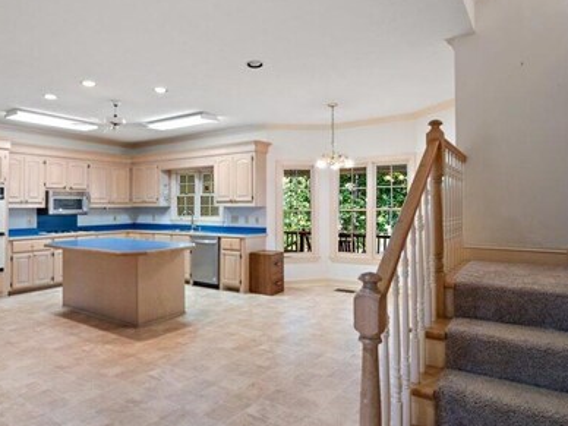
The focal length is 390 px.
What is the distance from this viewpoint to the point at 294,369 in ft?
11.1

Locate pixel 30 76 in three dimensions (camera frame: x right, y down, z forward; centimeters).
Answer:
(-266, -142, 381)

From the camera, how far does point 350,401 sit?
9.39 ft

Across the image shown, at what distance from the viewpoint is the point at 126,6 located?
2.53 meters

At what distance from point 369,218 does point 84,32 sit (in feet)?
16.3

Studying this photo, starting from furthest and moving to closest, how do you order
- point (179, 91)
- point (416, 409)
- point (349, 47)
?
1. point (179, 91)
2. point (349, 47)
3. point (416, 409)

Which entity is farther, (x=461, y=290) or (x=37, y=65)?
(x=37, y=65)

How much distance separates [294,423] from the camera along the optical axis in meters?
2.55

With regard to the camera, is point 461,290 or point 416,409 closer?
point 416,409

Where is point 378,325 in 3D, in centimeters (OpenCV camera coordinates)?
(34, 42, 150)

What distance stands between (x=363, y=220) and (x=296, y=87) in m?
2.91

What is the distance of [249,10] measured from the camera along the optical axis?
8.79 feet

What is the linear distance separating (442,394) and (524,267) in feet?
4.92

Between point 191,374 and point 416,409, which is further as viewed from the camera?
point 191,374

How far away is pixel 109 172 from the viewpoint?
7.52 m

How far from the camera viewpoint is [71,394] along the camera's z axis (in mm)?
2805

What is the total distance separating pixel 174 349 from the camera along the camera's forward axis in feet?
12.3

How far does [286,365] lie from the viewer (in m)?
3.48

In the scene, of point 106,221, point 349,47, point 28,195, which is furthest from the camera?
point 106,221

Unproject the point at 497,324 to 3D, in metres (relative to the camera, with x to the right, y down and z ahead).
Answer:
(1.11, 0.58, 2.19)

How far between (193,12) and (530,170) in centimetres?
276

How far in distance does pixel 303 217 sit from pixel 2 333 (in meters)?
4.60

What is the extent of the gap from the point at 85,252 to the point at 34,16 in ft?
10.1
